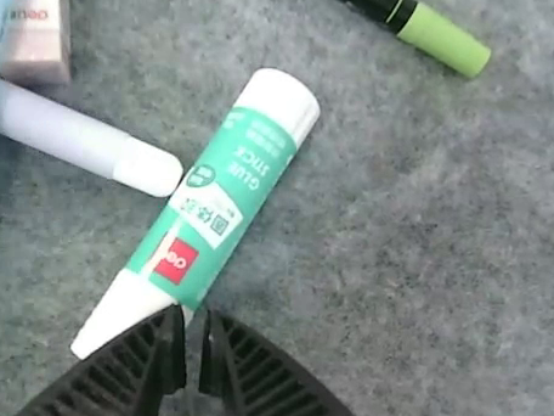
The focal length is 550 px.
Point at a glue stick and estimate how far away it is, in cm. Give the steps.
Location: (220, 207)
Edge pixels: (167, 204), (233, 249)
Apparent span = √((233 − 167)² + (249 − 204)²) = 80 px
Actual span ≈ 1.9 cm
Distance from the camera = focal length × actual span / apparent span = 550 × 1.9 / 80 = 13.1 cm
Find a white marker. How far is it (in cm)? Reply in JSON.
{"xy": [79, 140], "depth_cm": 13.0}
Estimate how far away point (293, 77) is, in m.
0.151
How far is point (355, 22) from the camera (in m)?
0.156
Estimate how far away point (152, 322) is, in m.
0.121
